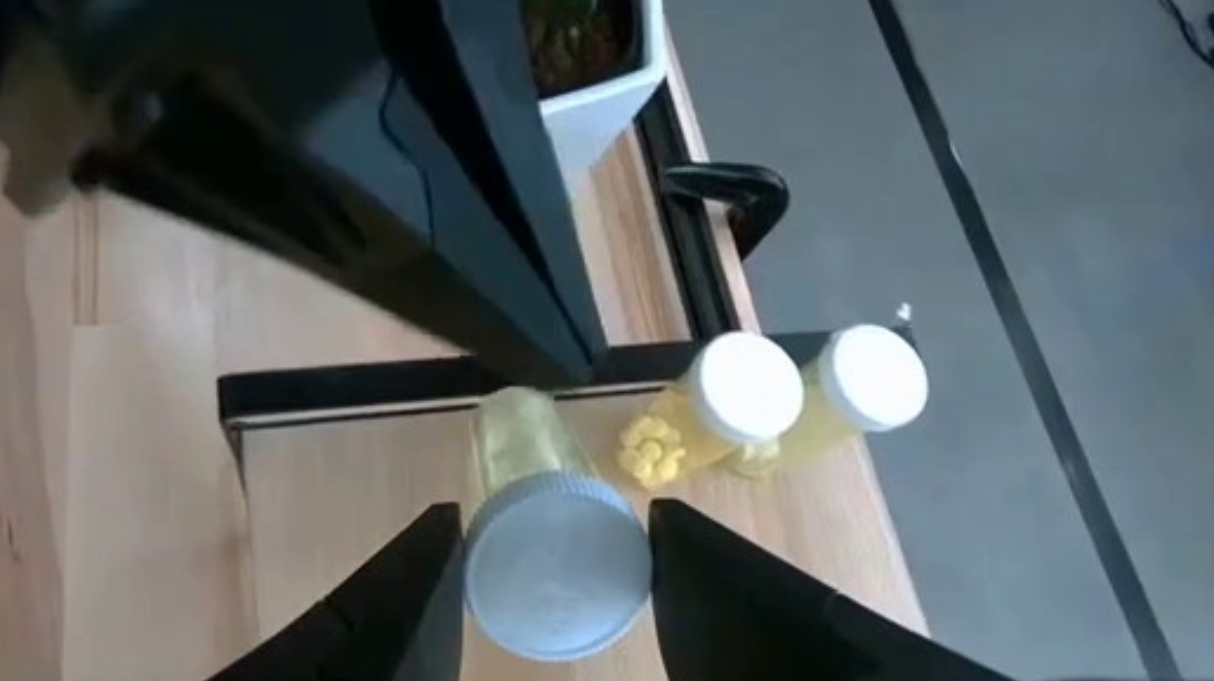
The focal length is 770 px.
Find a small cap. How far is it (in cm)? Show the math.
Pixel: (559, 550)
Opposite edges: (558, 472), (558, 660)
Size in pixels = 660 − 472 = 188 px
Real size ≈ 2.5 cm
Depth = focal length × real size ÷ size in pixels = 770 × 2.5 ÷ 188 = 10.2 cm
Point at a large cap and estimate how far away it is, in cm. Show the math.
Pixel: (743, 380)
Opposite edges: (705, 348), (787, 429)
Size in pixels = √((787 − 705)² + (429 − 348)²) = 115 px
Real size ≈ 2.7 cm
Depth = focal length × real size ÷ size in pixels = 770 × 2.7 ÷ 115 = 18.1 cm
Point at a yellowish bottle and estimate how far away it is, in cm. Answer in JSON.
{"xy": [717, 420], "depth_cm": 17.9}
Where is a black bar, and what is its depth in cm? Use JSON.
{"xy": [1104, 531], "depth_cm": 147.6}
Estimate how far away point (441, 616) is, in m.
0.082
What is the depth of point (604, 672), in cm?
20.6
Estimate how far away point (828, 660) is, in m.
0.062
